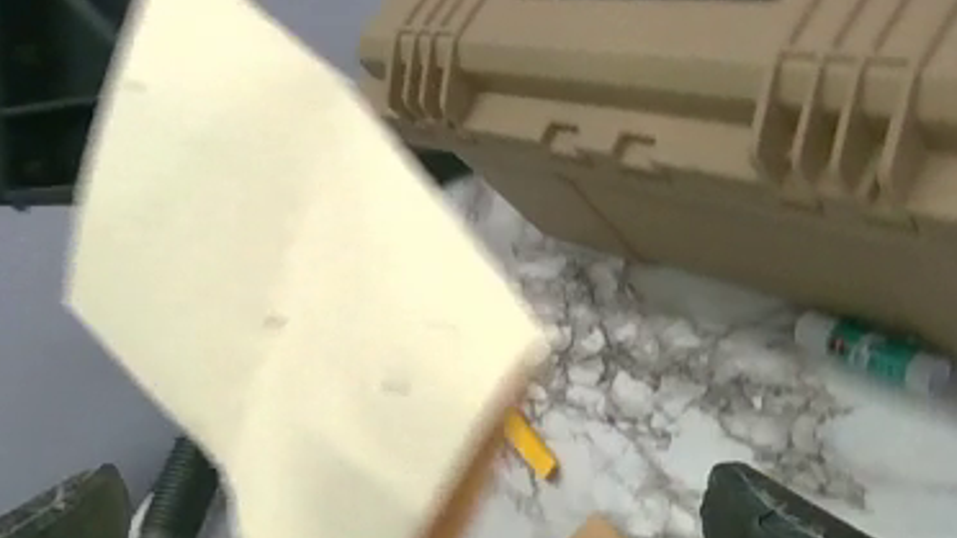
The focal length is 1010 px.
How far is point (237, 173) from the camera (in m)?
0.206
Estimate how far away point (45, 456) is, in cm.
89.8
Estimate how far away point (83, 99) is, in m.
0.258
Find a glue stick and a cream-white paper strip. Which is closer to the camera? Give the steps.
Glue stick: pixel (891, 359), depth ~ 50.5 cm
Cream-white paper strip: pixel (273, 269), depth ~ 20.0 cm
Depths: 20.0 < 50.5
Closer to the camera: cream-white paper strip
